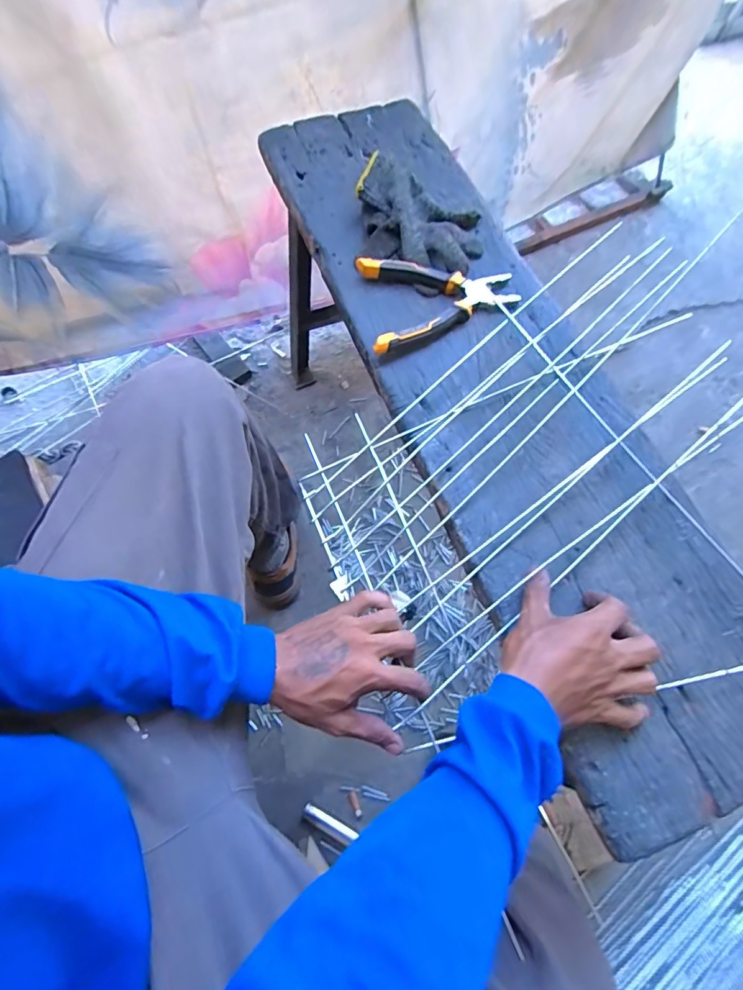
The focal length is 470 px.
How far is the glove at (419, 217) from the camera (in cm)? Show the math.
Edges: (359, 177), (481, 257)
Real span parallel to the image plane ~ 18.3 cm
Apparent span = sqrt((481 - 359)**2 + (257 - 177)**2) = 146 px
Depth = focal length * real span / apparent span = 470 * 18.3 / 146 = 58.9 cm
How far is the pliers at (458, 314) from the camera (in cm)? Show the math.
Edges: (382, 333), (518, 304)
Real span parallel to the image plane ~ 16.4 cm
Apparent span = sqrt((518 - 382)**2 + (333 - 304)**2) = 139 px
Depth = focal length * real span / apparent span = 470 * 16.4 / 139 = 55.5 cm
